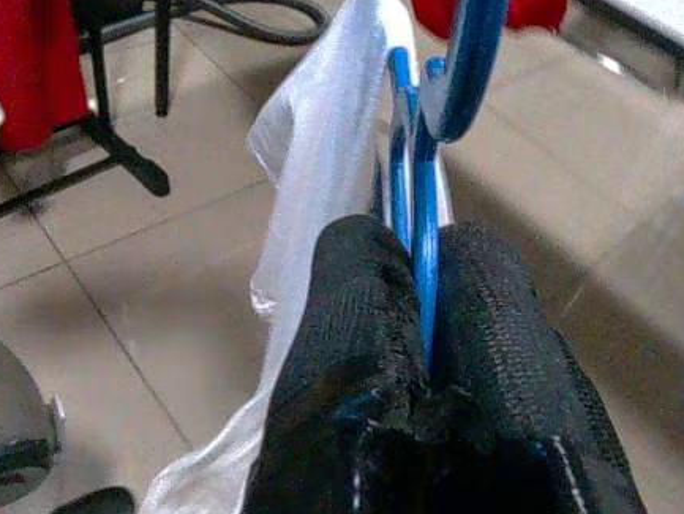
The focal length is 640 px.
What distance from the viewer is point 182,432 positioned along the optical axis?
37.95 inches

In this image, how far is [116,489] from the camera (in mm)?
890

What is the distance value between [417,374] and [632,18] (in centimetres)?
57.5

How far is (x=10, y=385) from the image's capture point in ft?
1.79

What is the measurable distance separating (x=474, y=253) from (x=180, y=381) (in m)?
0.99

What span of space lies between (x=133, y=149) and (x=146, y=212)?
0.16 m

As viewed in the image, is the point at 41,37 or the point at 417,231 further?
the point at 41,37

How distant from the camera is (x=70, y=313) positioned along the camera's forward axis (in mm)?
1072

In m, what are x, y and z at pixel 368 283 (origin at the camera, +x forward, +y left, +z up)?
(0.070, -0.003, -0.003)

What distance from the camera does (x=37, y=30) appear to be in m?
0.95

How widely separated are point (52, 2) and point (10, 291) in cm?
47.9

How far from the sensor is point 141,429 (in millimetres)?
962

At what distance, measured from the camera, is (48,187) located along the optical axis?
123.7 cm

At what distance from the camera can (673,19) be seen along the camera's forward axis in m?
0.53

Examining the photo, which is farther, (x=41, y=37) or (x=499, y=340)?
(x=41, y=37)

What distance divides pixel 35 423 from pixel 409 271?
0.60 metres

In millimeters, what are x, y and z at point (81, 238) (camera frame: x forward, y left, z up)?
(1182, 480, 37)

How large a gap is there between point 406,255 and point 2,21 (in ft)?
3.25

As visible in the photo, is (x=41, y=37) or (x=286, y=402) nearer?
(x=286, y=402)

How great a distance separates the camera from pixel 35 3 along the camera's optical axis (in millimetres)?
923

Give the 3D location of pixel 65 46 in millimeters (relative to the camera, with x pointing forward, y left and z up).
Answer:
(1022, 453, 344)
